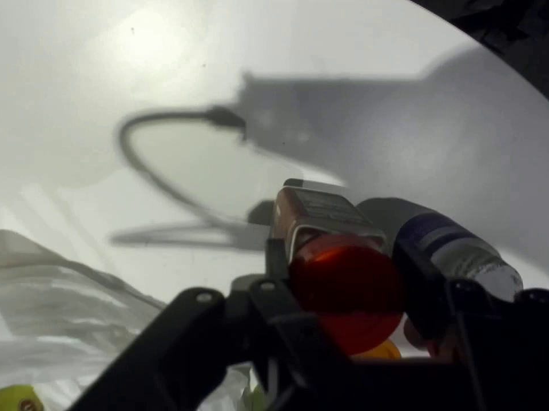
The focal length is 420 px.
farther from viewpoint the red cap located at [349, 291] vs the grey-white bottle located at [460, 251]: grey-white bottle
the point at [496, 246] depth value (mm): 316
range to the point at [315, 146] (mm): 281
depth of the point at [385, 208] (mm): 299
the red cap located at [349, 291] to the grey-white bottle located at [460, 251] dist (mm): 116
